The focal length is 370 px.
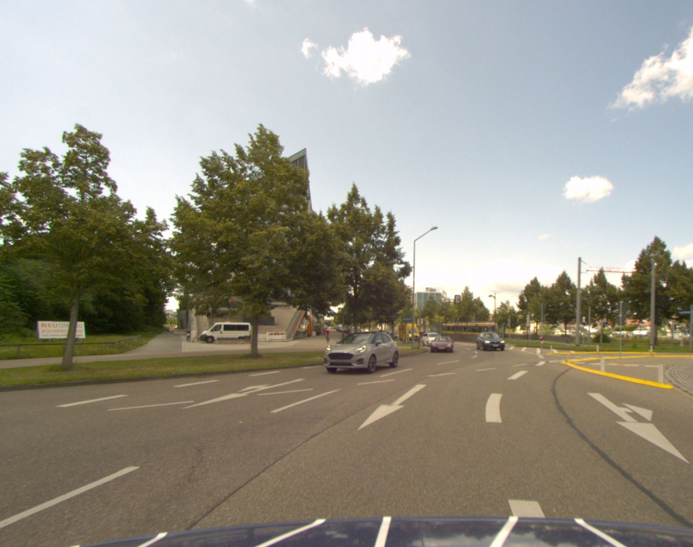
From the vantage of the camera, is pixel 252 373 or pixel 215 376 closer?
pixel 215 376

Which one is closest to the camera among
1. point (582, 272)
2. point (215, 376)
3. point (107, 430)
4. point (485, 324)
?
point (107, 430)

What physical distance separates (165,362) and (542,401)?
58.8ft

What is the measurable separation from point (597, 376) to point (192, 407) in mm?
12752

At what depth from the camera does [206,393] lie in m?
10.2

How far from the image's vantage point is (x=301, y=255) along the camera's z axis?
2002 cm

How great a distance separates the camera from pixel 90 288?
49.4 ft

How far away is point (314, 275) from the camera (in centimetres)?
2094

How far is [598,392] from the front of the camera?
28.7 feet

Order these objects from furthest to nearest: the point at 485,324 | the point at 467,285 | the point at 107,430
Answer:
the point at 485,324 > the point at 467,285 > the point at 107,430

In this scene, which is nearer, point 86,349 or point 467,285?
point 86,349

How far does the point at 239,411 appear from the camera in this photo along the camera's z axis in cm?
765

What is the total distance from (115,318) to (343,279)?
5755cm

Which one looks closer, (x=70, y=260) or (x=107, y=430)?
(x=107, y=430)

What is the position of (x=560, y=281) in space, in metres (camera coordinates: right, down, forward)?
(41.00, 1.35, 67.80)

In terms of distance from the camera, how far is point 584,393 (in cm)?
883

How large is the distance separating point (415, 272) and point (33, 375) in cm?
2539

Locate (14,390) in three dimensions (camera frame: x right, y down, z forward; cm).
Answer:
(-865, 315, 1055)

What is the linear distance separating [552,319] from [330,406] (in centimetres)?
7545

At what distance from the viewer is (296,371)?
49.8 ft

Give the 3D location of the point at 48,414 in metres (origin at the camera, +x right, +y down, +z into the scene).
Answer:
(-5.96, 2.90, 7.95)

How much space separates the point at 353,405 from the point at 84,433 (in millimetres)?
4809

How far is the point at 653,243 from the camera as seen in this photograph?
48.5m
